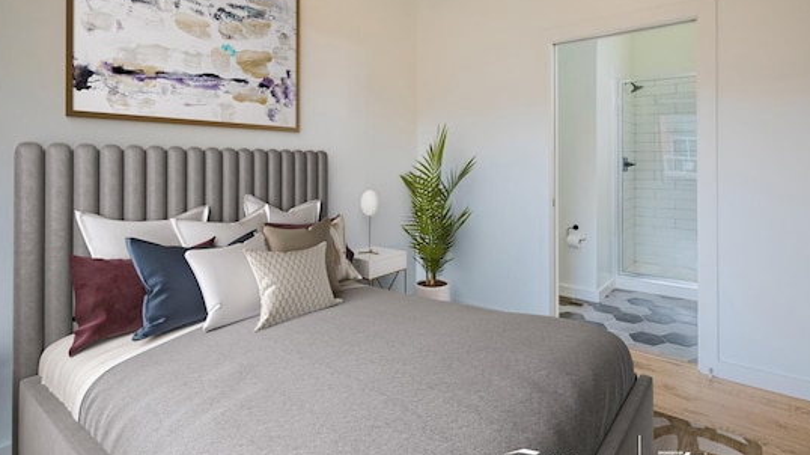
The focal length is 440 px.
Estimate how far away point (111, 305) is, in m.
1.733
